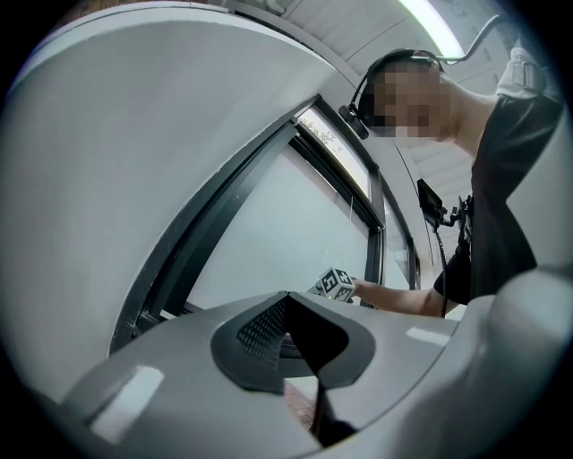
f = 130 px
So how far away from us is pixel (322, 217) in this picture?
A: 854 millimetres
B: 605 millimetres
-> B: 605 millimetres
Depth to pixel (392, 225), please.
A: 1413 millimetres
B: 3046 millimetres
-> A: 1413 millimetres
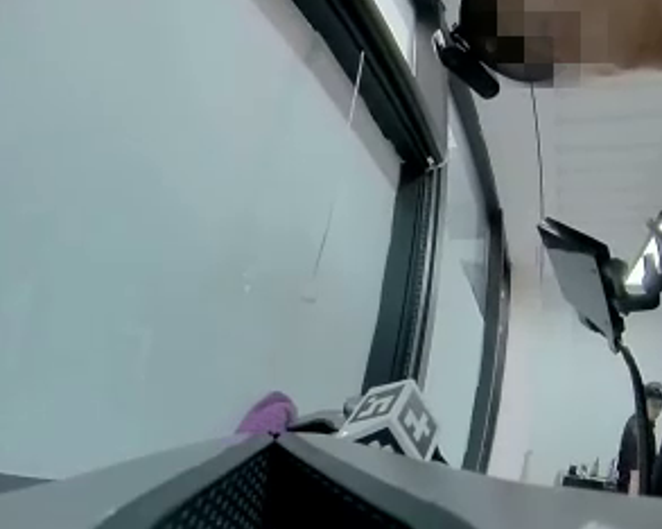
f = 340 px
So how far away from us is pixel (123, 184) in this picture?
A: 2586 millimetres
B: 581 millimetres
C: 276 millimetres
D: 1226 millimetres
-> C: 276 millimetres
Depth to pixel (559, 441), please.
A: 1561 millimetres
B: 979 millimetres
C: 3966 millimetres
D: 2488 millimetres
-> D: 2488 millimetres
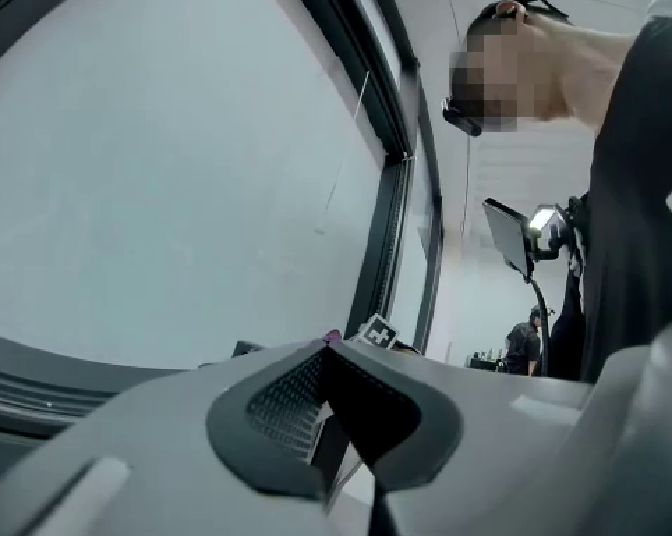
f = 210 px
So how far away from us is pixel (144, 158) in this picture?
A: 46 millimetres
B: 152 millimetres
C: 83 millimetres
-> B: 152 millimetres
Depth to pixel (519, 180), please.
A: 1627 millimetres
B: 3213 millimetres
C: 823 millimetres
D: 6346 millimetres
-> A: 1627 millimetres
